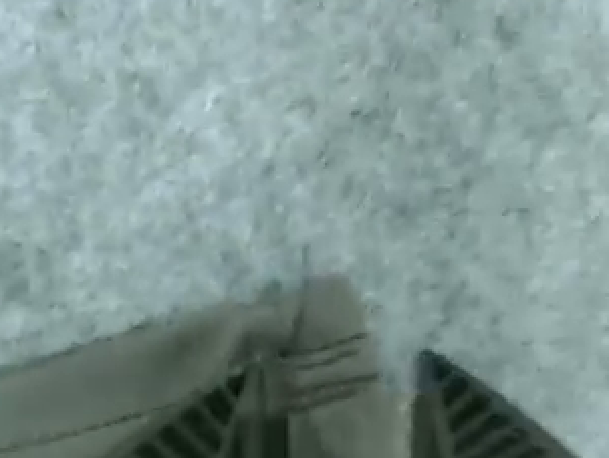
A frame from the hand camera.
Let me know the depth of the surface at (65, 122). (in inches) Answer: 5.5 inches
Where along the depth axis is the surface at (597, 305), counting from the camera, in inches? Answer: 7.1 inches
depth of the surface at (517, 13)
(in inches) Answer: 6.7 inches
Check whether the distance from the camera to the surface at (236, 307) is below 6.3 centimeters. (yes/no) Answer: No
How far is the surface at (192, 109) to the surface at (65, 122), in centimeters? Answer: 2.0 centimeters
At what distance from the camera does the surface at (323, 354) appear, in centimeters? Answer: 15.7 centimeters
